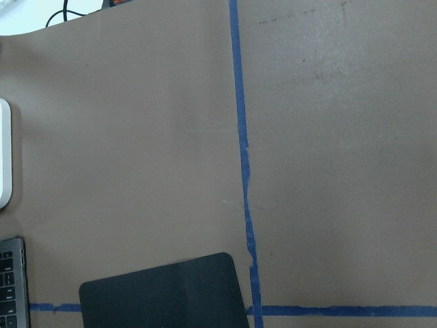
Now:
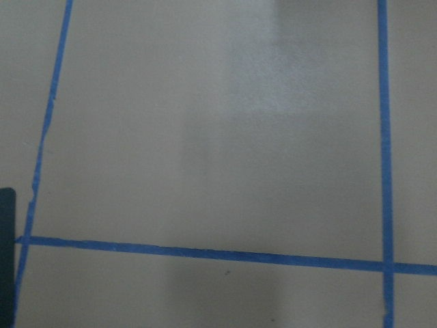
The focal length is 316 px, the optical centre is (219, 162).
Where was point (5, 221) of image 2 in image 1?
[228, 291]
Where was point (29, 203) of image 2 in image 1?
[250, 268]
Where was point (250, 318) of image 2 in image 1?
out of view
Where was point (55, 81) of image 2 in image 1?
[243, 126]
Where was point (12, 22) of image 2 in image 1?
[173, 68]
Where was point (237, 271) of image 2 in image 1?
out of view
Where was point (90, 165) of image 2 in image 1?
[313, 217]
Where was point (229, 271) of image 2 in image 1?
out of view
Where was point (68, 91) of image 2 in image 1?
[262, 135]
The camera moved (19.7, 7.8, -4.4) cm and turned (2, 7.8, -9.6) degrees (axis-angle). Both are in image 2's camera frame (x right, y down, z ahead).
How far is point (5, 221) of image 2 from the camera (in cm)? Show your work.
Match in image 1: (228, 291)
Lens distortion: small
With the camera's turn undone = (228, 291) rotated by (-2, -7.8, 9.6) degrees = (162, 301)
Parallax in x = 162 - 5 = 157 px
Pixels from centre = 162 - 219 = -57 px
Depth = (focal length * move right - pixels from centre * move ahead) / parallax = (316 * 19.7 - (-57) * (-4.4)) / 157 = (6225.2 - 250.8) / 157 = 5974.4 / 157 = 38.1 cm
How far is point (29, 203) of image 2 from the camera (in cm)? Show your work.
Match in image 1: (250, 268)
Lens distortion: small
With the camera's turn undone = (250, 268) rotated by (-2, -7.8, 9.6) degrees = (188, 280)
Parallax in x = 188 - 29 = 159 px
Pixels from centre = 188 - 219 = -31 px
Depth = (focal length * move right - pixels from centre * move ahead) / parallax = (316 * 19.7 - (-31) * (-4.4)) / 159 = (6225.2 - 136.4) / 159 = 6088.8 / 159 = 38.3 cm
